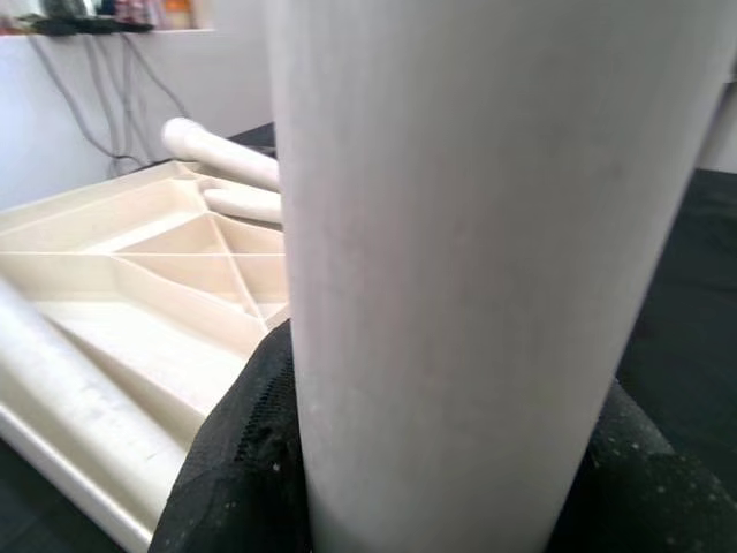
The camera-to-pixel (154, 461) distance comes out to 15.8 centimeters.
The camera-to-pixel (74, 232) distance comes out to 32.2 centimeters.
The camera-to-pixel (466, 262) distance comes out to 4.6 centimeters.
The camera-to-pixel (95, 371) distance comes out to 19.5 centimeters.
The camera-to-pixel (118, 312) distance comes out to 26.4 centimeters.
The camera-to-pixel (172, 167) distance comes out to 39.1 centimeters.
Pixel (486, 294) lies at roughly 4.8 centimeters from the camera.
